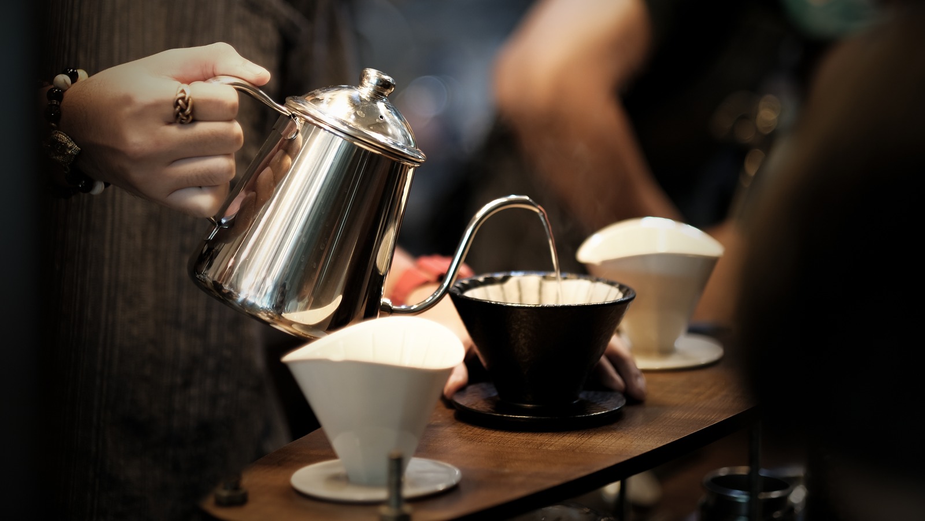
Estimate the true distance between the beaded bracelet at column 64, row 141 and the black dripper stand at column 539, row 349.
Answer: 12.0 inches
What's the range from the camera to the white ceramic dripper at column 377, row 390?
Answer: 23.9 inches
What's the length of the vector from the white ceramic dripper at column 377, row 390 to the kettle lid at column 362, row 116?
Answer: 6.7 inches
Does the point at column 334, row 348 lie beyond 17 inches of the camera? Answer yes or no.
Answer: Yes
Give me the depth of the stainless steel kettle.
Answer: 27.1 inches
